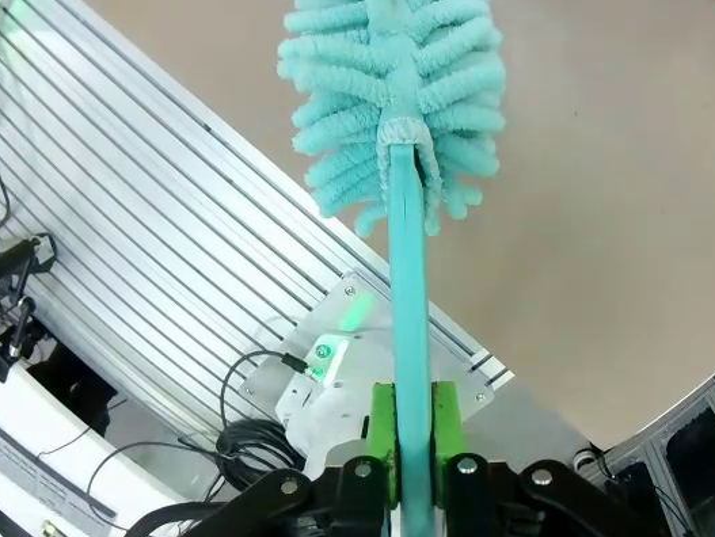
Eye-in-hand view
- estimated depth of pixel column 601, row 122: 31 cm
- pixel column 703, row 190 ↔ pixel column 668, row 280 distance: 8 cm
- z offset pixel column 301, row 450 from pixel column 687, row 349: 17 cm
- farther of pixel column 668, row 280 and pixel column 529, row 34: Pixel column 668, row 280
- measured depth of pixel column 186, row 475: 70 cm
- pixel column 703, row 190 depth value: 31 cm
